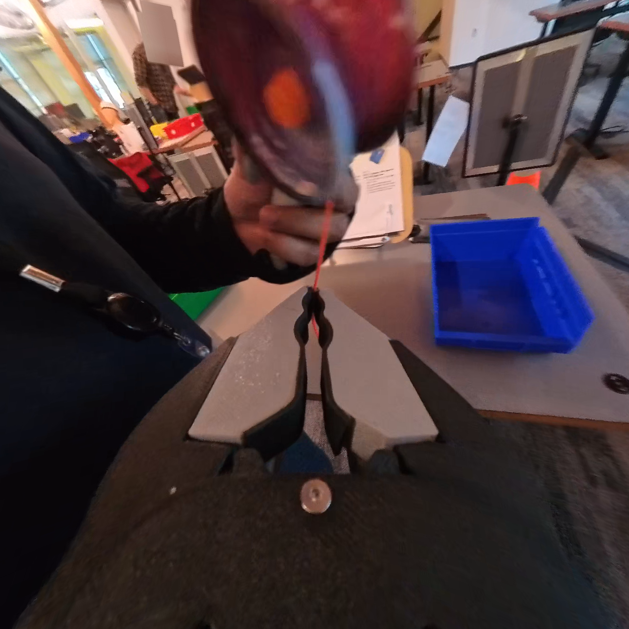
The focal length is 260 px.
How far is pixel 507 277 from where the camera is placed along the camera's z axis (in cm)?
59.5

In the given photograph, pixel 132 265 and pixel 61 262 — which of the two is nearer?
pixel 61 262

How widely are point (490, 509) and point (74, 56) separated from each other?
8130 millimetres

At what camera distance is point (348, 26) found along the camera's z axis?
0.06 metres

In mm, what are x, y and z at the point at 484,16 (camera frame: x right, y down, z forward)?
(3017, -5287, 4678)

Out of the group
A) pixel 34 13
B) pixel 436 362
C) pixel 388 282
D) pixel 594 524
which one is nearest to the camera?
pixel 436 362

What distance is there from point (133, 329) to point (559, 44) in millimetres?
1118

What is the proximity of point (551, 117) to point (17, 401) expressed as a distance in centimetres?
120.8

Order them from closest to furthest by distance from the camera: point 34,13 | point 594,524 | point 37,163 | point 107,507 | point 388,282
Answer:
point 107,507 → point 37,163 → point 388,282 → point 594,524 → point 34,13

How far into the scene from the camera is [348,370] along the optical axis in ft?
0.27

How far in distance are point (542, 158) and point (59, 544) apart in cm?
126.0

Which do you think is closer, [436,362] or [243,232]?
[243,232]

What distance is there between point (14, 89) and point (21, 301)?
24.928ft

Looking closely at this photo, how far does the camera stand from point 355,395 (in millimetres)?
75

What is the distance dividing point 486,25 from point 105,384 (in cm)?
767.7

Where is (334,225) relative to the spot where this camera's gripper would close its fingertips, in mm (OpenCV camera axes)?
(14, -46, 26)

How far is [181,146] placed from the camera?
2632 millimetres

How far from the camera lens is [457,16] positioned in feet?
15.68

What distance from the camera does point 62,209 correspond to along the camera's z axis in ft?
0.68

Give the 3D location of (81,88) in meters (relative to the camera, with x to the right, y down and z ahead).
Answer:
(-4.150, -4.028, 4.706)

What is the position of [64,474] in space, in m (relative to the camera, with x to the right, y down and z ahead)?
(-0.142, 0.091, 0.150)

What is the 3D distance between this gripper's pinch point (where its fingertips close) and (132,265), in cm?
20.5

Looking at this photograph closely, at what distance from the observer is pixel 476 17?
4.71m

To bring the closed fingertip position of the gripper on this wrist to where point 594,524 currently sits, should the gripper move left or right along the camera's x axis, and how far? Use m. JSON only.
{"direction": "right", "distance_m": 0.885}

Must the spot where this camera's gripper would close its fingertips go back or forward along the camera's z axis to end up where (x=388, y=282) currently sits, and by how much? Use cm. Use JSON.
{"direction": "forward", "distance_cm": 52.4}

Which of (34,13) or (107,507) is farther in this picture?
(34,13)

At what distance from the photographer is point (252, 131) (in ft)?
0.26
